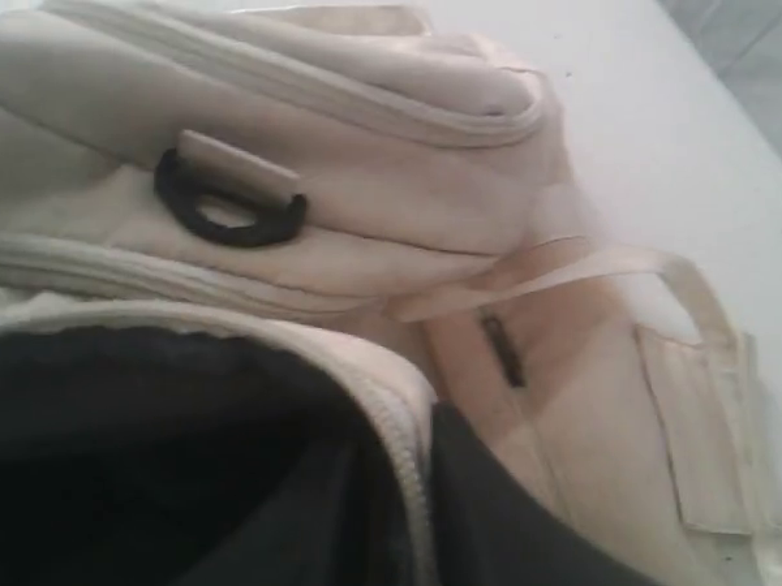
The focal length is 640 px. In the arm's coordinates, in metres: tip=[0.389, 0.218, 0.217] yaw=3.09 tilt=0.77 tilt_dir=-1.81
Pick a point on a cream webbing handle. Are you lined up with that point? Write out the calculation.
Cream webbing handle: at (678, 272)
Going straight down, the gripper lands at: (301, 518)
Offset right in the picture ≈ 0.179 m
Offset up in the picture ≈ 0.120 m
Picture right, in the arm's axes = (cos(yaw), sin(yaw)) = (cos(3.09), sin(3.09)) = (-0.999, 0.052)
Picture up, in the arm's axes = (-sin(yaw), cos(yaw)) = (-0.052, -0.999)
Move = offset right × picture right + offset up × picture up = 0.179 × (-0.999, 0.052) + 0.120 × (-0.052, -0.999) = (-0.185, -0.111) m
Goal = tip + move = (0.389, 0.218) + (-0.185, -0.111) = (0.204, 0.107) m
Distance to move = √((-0.185)² + (-0.111)²) = 0.216 m
Lined up (within 0.02 m)? 0.216 ≥ 0.02, so no
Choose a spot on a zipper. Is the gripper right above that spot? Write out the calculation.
Zipper: at (246, 65)
Going straight down, the gripper lands at: (301, 518)
Offset right in the picture ≈ -0.038 m
Offset up in the picture ≈ 0.129 m
Picture right, in the arm's axes = (cos(yaw), sin(yaw)) = (cos(3.09), sin(3.09)) = (-0.999, 0.052)
Picture up, in the arm's axes = (-sin(yaw), cos(yaw)) = (-0.052, -0.999)
Move = offset right × picture right + offset up × picture up = -0.038 × (-0.999, 0.052) + 0.129 × (-0.052, -0.999) = (0.031, -0.131) m
Goal = tip + move = (0.389, 0.218) + (0.031, -0.131) = (0.420, 0.087) m
Distance to move = √(0.031² + (-0.131)²) = 0.135 m
Lined up (within 0.02 m)? 0.135 ≥ 0.02, so no
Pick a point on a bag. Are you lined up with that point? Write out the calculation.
Bag: at (316, 220)
Going straight down, the gripper lands at: (301, 518)
Offset right in the picture ≈ -0.011 m, ignoring height (the point only appears right of the landing spot because of the viewpoint)
Offset up in the picture ≈ 0.096 m
Picture right, in the arm's axes = (cos(yaw), sin(yaw)) = (cos(3.09), sin(3.09)) = (-0.999, 0.052)
Picture up, in the arm's axes = (-sin(yaw), cos(yaw)) = (-0.052, -0.999)
Move = offset right × picture right + offset up × picture up = -0.011 × (-0.999, 0.052) + 0.096 × (-0.052, -0.999) = (0.006, -0.096) m
Goal = tip + move = (0.389, 0.218) + (0.006, -0.096) = (0.395, 0.122) m
Distance to move = √(0.006² + (-0.096)²) = 0.096 m
Lined up (within 0.02 m)? 0.096 ≥ 0.02, so no
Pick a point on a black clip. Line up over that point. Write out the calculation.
Black clip: at (180, 189)
Going straight down, the gripper lands at: (301, 518)
Offset right in the picture ≈ -0.056 m
Offset up in the picture ≈ 0.094 m
Picture right, in the arm's axes = (cos(yaw), sin(yaw)) = (cos(3.09), sin(3.09)) = (-0.999, 0.052)
Picture up, in the arm's axes = (-sin(yaw), cos(yaw)) = (-0.052, -0.999)
Move = offset right × picture right + offset up × picture up = -0.056 × (-0.999, 0.052) + 0.094 × (-0.052, -0.999) = (0.051, -0.097) m
Goal = tip + move = (0.389, 0.218) + (0.051, -0.097) = (0.440, 0.121) m
Distance to move = √(0.051² + (-0.097)²) = 0.110 m
Lined up to begin with (within 0.02 m)? 0.110 ≥ 0.02, so no
